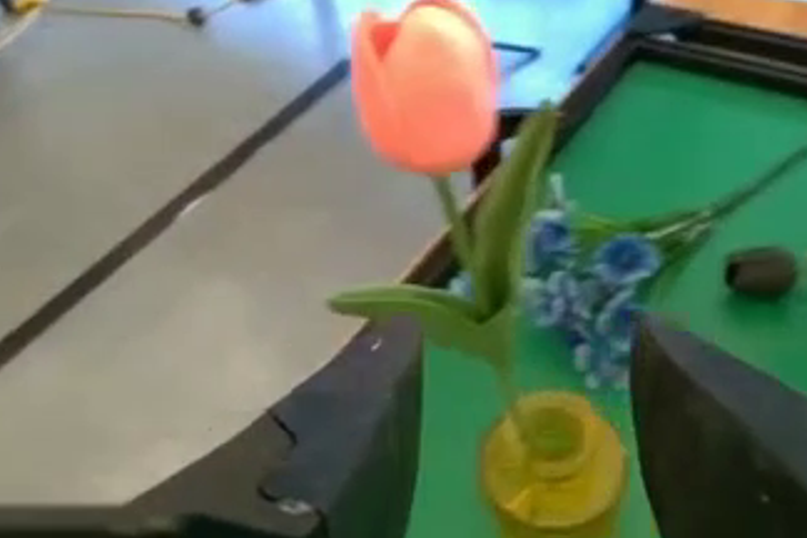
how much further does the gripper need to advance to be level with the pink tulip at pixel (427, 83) Approx. 4.0in
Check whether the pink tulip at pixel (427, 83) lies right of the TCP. No
